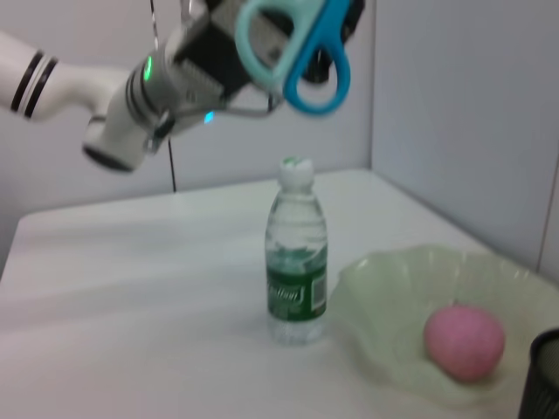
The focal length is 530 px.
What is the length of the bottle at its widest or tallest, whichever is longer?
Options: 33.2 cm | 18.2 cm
18.2 cm
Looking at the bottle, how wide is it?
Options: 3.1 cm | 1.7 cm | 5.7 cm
5.7 cm
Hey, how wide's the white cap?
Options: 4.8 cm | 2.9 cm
2.9 cm
